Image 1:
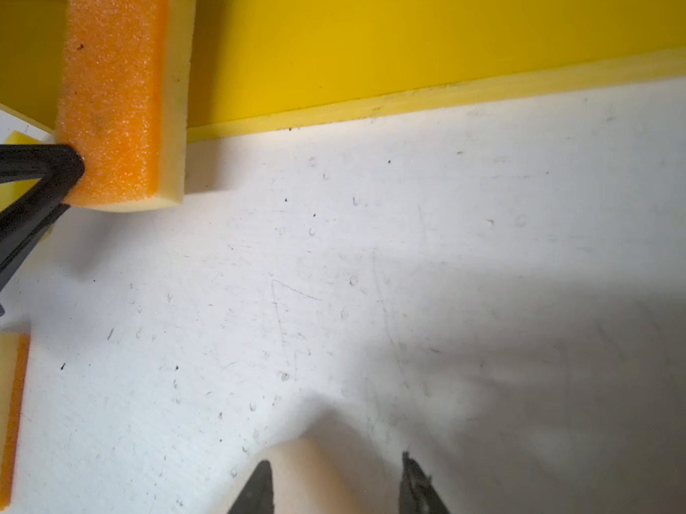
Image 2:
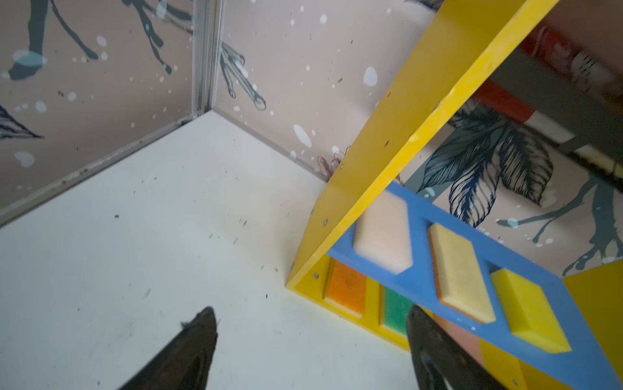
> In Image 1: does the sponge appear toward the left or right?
Left
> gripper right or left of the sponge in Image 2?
Left
